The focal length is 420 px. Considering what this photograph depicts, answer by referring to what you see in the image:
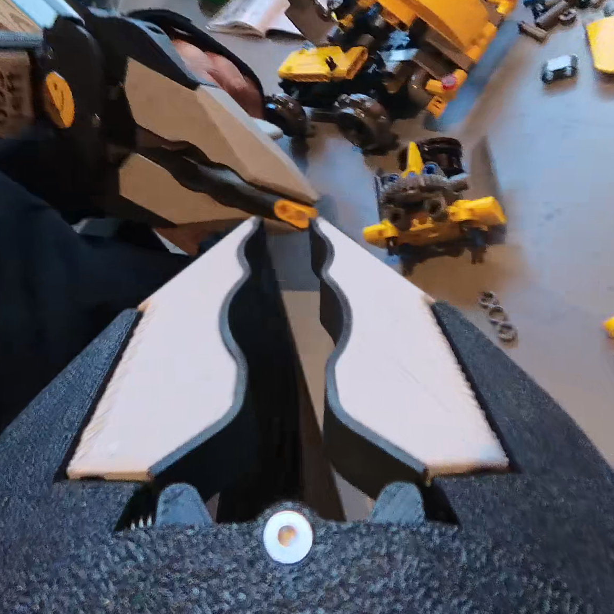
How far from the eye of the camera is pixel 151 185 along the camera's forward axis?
0.19 meters

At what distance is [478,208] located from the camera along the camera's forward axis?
0.17 metres

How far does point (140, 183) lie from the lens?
193mm

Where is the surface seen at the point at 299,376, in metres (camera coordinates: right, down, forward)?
(-0.006, 0.041, 0.272)

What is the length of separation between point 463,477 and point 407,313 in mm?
38

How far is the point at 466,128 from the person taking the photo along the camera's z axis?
0.754 feet

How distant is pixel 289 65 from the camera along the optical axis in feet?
0.96

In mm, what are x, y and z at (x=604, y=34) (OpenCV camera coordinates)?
(142, -132, 197)

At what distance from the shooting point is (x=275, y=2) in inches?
17.12

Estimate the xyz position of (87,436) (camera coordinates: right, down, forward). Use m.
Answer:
(-0.035, 0.020, 0.068)

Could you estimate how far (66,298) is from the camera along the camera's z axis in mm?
267

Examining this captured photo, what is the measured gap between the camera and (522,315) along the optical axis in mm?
173

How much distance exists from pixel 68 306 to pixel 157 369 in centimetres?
21.9

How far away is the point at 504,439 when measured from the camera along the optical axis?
2.81 inches

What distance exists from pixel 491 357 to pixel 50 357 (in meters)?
0.24
